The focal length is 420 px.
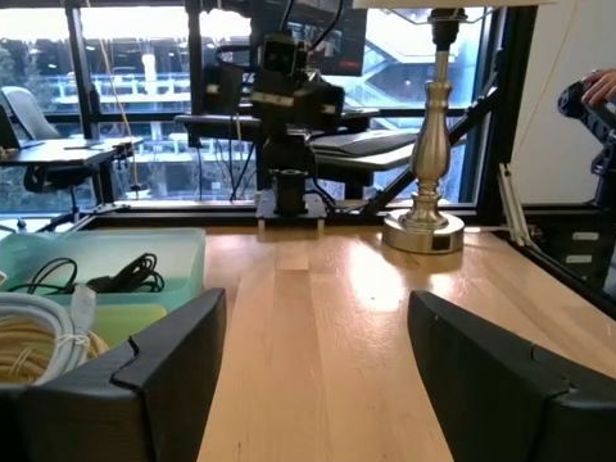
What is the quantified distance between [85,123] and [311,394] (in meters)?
3.51

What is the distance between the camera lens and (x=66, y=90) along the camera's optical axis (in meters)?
3.12

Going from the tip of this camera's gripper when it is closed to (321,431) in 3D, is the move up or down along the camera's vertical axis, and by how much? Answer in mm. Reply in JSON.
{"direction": "down", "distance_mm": 132}

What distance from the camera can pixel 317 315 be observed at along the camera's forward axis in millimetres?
477

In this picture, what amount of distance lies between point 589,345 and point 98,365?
499 mm

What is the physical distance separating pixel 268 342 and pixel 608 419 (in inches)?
15.36

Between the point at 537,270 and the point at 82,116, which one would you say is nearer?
the point at 537,270

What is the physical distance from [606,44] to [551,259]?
2768 mm

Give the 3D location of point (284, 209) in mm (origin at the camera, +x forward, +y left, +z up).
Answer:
(764, 45, 39)

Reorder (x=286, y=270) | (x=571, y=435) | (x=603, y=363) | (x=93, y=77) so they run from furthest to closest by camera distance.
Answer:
1. (x=93, y=77)
2. (x=286, y=270)
3. (x=603, y=363)
4. (x=571, y=435)

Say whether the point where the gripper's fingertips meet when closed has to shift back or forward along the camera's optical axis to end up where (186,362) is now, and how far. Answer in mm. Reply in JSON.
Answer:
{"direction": "back", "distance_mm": 36}

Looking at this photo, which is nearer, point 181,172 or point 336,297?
point 336,297

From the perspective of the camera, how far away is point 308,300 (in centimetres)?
50.9

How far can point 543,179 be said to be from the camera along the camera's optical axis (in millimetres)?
3030

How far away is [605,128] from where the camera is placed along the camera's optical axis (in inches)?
30.86

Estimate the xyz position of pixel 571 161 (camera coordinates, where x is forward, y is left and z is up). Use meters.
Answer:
(3.014, -1.825, 0.485)

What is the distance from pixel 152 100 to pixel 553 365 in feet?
11.81

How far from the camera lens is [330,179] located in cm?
110.5

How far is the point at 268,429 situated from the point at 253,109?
39.8cm

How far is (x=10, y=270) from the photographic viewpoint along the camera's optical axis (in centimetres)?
50.8

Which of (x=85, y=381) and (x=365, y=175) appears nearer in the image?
(x=85, y=381)

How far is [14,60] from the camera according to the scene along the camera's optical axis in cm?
295.8

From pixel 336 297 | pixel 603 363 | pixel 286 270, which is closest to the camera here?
pixel 603 363

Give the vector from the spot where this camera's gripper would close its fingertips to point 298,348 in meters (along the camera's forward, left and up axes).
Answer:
(0.306, 0.012, -0.097)

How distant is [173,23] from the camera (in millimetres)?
3114

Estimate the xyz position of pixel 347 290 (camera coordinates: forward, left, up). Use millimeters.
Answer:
(535, -49, -76)

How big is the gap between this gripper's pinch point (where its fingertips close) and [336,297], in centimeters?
41.5
